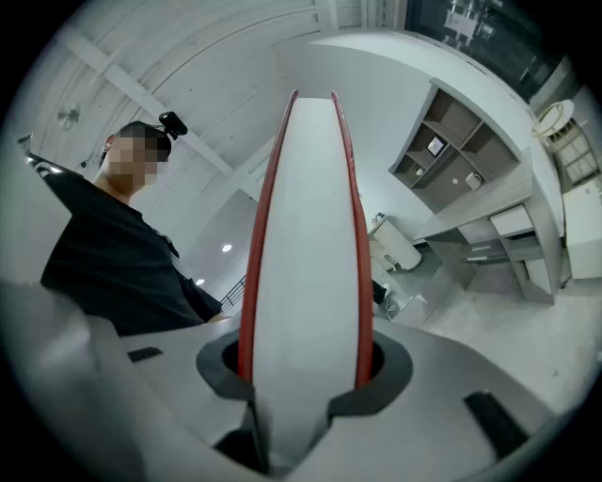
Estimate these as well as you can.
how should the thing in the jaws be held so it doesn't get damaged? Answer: firmly but gently, by both covers
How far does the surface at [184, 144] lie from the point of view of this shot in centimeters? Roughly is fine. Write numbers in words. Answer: one hundred eight centimetres
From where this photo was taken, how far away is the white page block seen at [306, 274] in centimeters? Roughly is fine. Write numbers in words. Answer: six centimetres
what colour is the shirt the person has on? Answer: black
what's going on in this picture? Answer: a fisheye view from a gripper shows an upright object held in its jaws, with a person in dark clothes on the left and some shelves and furniture on the right.
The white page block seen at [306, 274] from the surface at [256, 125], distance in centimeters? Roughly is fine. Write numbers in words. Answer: two hundred sixteen centimetres
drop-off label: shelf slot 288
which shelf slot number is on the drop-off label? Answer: the label says slot 288.
